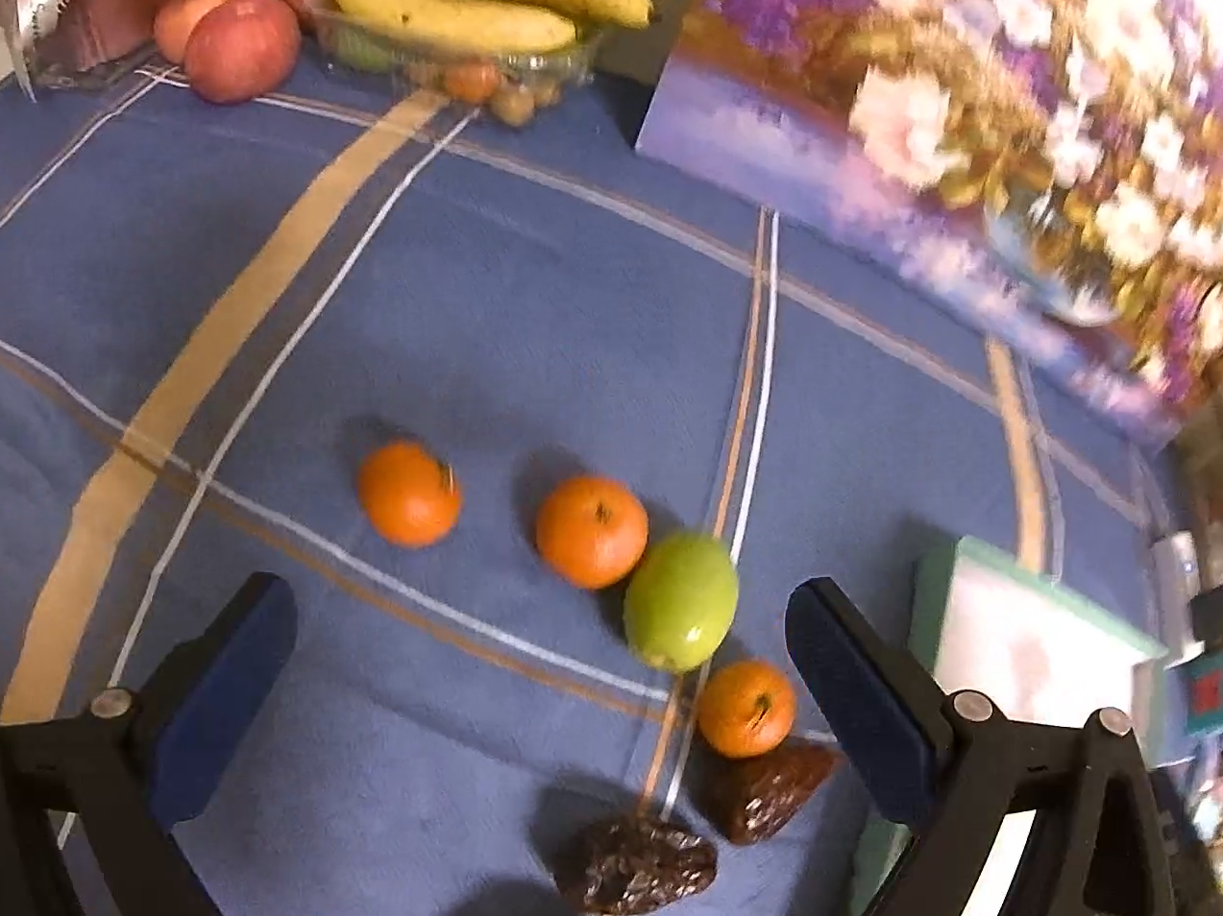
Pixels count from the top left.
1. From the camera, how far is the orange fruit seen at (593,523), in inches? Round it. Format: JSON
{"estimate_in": 7}
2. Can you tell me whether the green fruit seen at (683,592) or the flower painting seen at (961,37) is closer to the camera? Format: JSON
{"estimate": "green fruit"}
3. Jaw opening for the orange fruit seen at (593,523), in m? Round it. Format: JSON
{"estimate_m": 0.04}
